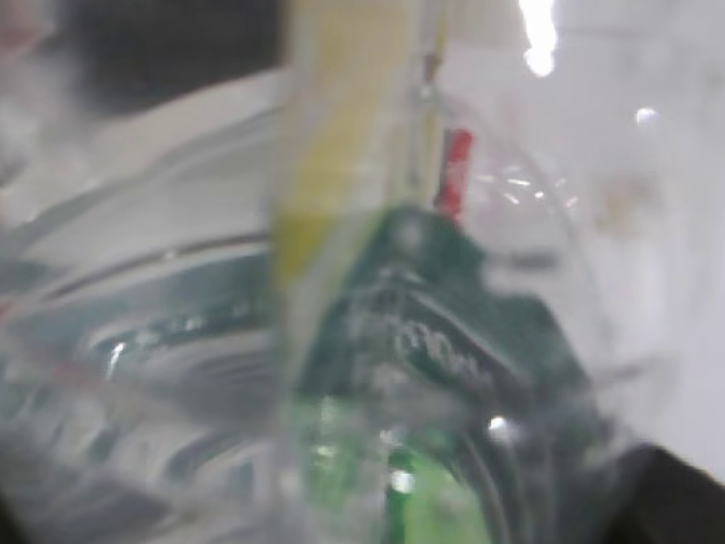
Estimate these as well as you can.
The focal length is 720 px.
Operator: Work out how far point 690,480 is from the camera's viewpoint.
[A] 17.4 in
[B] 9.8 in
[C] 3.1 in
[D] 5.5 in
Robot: C
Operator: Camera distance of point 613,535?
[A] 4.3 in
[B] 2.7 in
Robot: B
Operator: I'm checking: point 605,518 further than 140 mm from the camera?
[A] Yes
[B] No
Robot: B
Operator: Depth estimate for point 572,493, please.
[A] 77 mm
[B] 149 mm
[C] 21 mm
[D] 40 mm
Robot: A
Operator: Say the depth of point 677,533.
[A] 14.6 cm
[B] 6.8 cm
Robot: B
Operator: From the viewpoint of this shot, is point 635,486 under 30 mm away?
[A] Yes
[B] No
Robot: B
